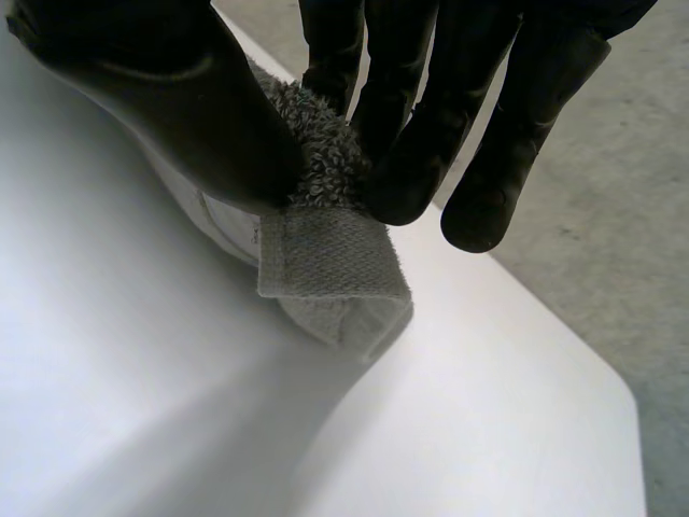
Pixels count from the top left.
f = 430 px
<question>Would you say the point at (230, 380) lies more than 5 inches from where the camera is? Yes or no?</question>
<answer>Yes</answer>
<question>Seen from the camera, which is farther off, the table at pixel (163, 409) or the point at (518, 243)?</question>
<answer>point at (518, 243)</answer>
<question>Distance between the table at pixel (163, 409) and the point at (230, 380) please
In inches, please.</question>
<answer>1.9</answer>
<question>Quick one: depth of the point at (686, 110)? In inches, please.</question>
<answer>20.9</answer>
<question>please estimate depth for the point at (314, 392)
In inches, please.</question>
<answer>12.4</answer>
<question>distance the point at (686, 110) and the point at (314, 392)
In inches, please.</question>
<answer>22.7</answer>
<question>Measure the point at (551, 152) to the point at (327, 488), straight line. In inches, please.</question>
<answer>22.1</answer>
